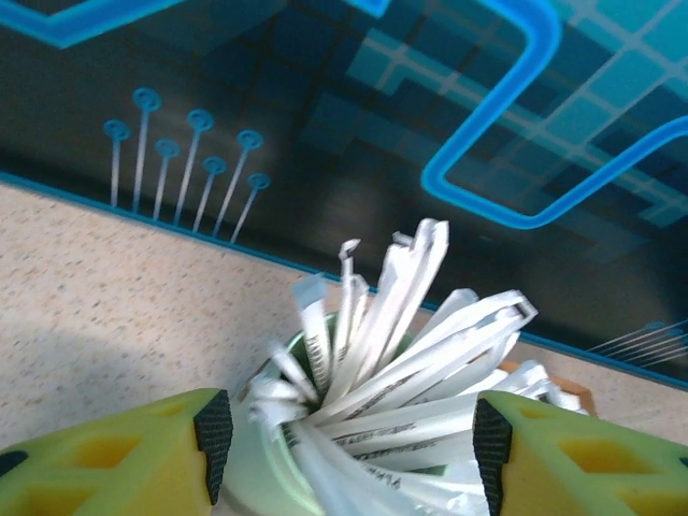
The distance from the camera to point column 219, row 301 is 14.6 in.
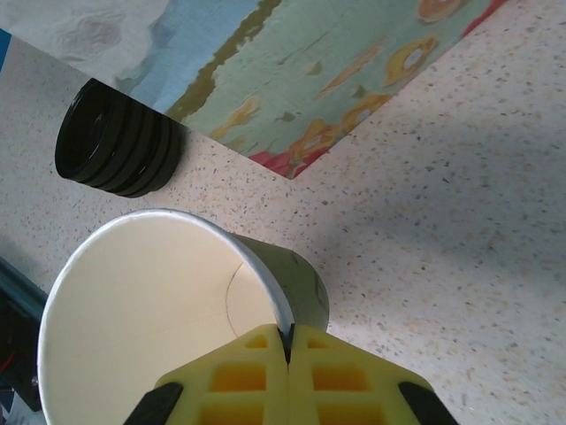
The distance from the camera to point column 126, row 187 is 11.1 in.
